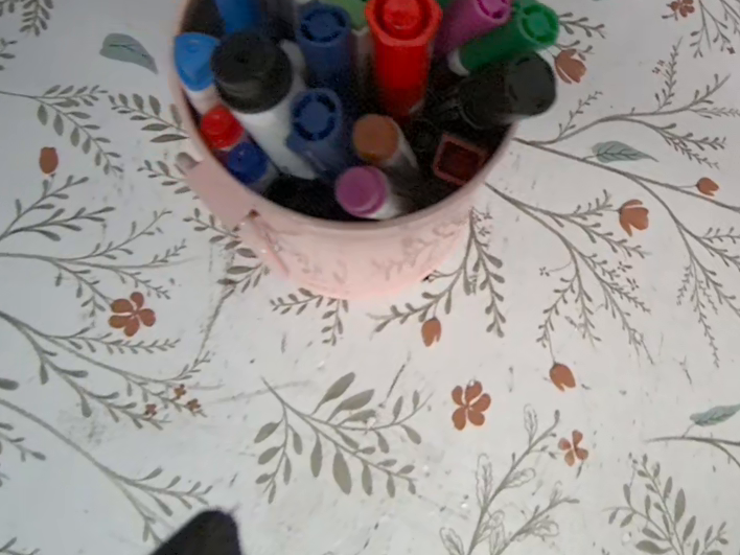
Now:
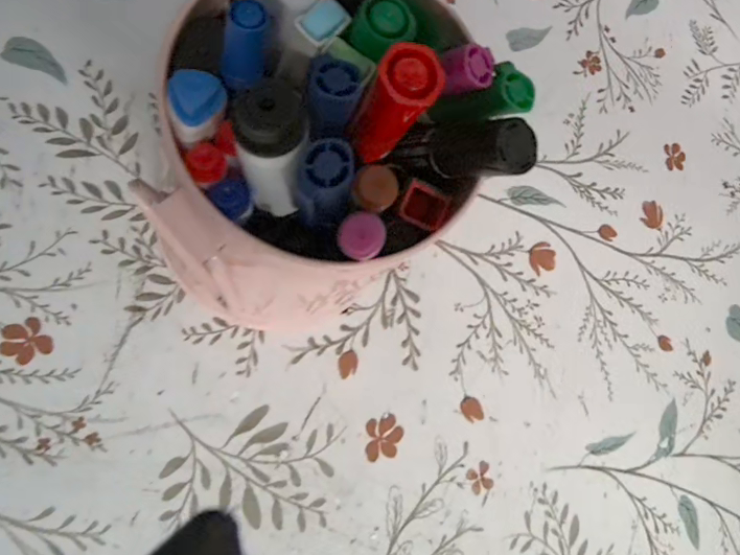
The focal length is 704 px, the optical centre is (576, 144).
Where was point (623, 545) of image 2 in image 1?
[737, 523]
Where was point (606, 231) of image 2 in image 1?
[706, 185]
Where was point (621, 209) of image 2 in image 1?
[722, 160]
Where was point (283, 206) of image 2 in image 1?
[299, 166]
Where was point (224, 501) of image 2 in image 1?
[316, 465]
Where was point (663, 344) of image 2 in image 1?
out of view
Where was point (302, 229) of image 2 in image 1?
[323, 189]
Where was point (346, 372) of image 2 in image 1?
[430, 339]
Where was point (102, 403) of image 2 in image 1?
[200, 372]
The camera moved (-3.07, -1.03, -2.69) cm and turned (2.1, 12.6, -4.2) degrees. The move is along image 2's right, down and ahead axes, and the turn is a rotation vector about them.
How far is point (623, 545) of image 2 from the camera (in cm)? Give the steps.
Match in image 1: (737, 523)
Lens distortion: small, but non-square pixels can throw off triangulation
Depth by eye ≈ 32.4 cm
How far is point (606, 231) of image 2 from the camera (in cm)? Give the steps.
Match in image 1: (706, 185)
Lens distortion: small
Without the rotation = (706, 185) rotated by (-2.1, -12.6, 4.2) degrees = (546, 214)
Shift in x = 546 − 606 = -60 px
Pixels from centre = 546 − 576 = -30 px
Depth = (focal length × move right − pixels from centre × move ahead) / shift = (704 × (-3.07) − (-30) × (-2.69)) / (-60) = (-2161.28 − 80.7) / (-60) = -2241.98 / (-60) = 37.4 cm
